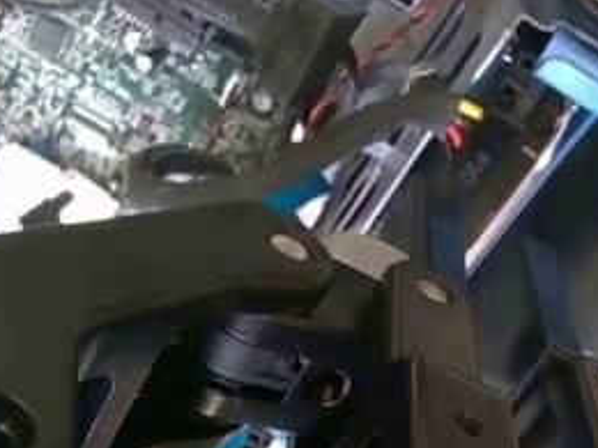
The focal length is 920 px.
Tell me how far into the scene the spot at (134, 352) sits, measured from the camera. about 93 mm
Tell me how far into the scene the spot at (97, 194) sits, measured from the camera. about 351 mm
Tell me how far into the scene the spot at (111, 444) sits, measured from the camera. about 99 mm
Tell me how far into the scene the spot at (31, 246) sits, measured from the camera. about 93 mm
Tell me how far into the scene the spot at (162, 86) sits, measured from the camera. about 331 mm
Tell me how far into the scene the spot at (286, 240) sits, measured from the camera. about 115 mm
